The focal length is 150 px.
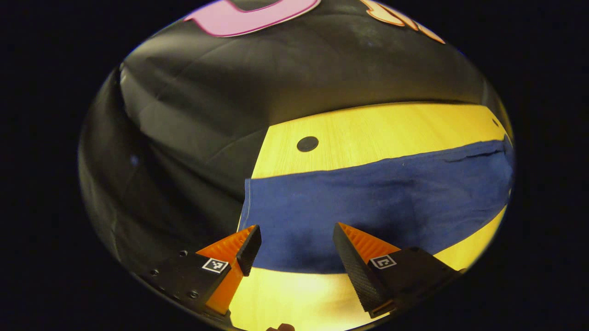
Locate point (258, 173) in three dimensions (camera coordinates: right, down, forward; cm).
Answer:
(-8.1, 1.1, 32.4)

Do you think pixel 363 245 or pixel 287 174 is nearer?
pixel 363 245

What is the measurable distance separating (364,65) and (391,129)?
17.4 centimetres

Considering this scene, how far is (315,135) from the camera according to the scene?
332 millimetres

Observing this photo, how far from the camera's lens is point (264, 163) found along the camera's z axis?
0.340m

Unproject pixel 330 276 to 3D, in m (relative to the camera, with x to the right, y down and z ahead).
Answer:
(0.047, 0.161, 0.139)

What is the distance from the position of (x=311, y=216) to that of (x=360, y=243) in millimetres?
125

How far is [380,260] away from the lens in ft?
0.199

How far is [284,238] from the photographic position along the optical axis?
201 mm

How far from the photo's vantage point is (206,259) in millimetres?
62

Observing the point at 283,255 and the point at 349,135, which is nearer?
the point at 283,255

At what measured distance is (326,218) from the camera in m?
0.201

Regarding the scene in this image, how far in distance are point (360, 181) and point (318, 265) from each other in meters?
0.154

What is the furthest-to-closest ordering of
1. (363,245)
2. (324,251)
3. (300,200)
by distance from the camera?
(300,200), (324,251), (363,245)

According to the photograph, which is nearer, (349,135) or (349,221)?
(349,221)

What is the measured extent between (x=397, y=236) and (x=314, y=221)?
125mm

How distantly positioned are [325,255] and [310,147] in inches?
9.34

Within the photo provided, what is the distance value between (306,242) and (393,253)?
14.4 centimetres

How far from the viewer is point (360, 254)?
77mm

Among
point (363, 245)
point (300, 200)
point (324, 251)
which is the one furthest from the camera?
point (300, 200)

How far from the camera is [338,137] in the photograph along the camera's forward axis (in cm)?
30.0

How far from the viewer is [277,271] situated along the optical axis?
167mm

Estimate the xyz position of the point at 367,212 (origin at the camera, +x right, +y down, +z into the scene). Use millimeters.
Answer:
(104, 70, 183)
